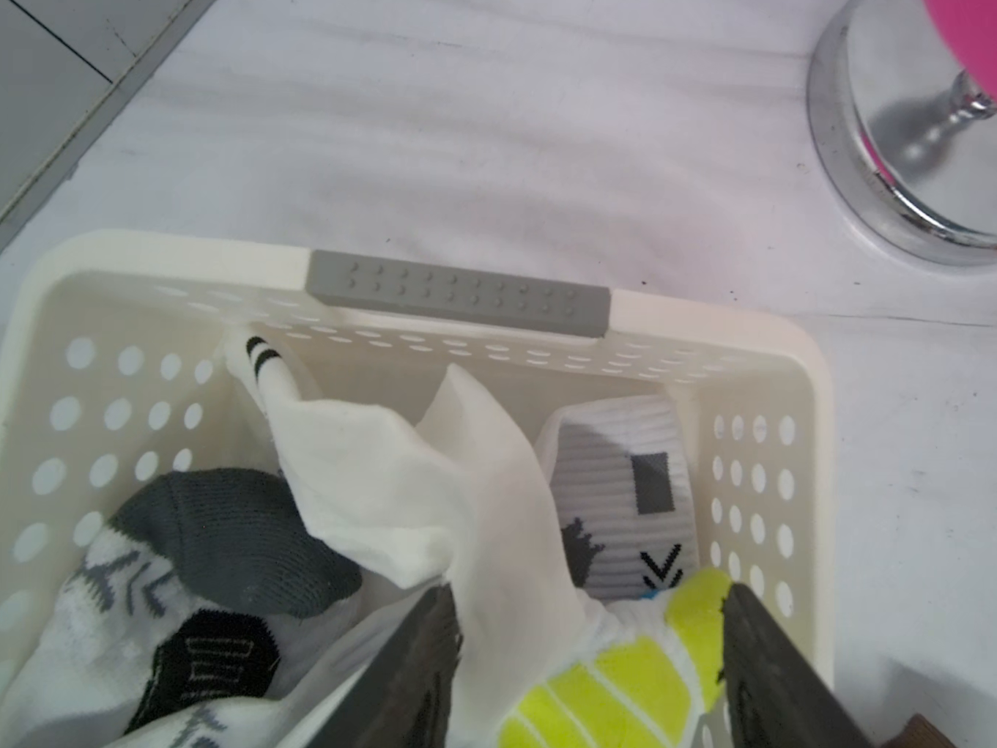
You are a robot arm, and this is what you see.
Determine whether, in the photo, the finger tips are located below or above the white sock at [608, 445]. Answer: The finger tips appear below the white sock at [608, 445] in the photo.
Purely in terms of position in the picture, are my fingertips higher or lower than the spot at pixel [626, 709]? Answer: In the picture, the fingertips appear higher than the spot at pixel [626, 709].
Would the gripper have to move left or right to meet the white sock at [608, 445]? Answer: I'd say right.
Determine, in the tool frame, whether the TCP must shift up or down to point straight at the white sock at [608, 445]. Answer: It's down in the gripper's frame.
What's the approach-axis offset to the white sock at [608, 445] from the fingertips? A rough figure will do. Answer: Roughly 82 mm.
